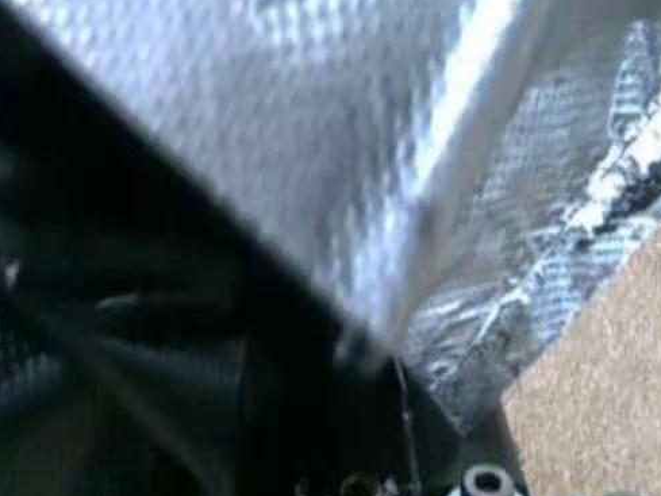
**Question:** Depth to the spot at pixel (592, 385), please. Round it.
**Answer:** 36 cm

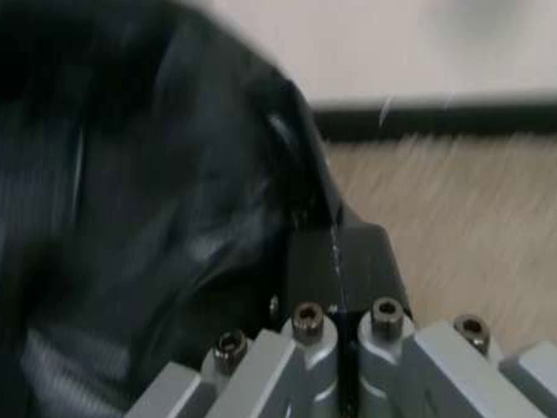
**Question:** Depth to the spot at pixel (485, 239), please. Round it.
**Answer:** 43 cm

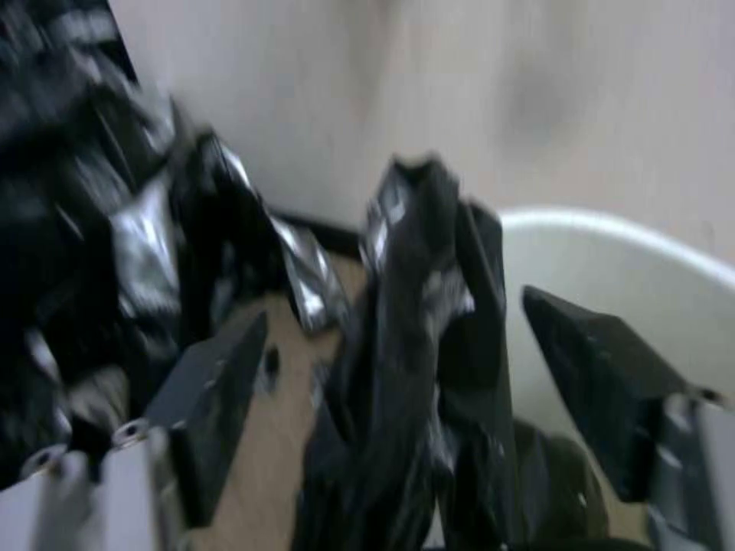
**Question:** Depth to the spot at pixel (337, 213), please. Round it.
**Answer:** 63 cm

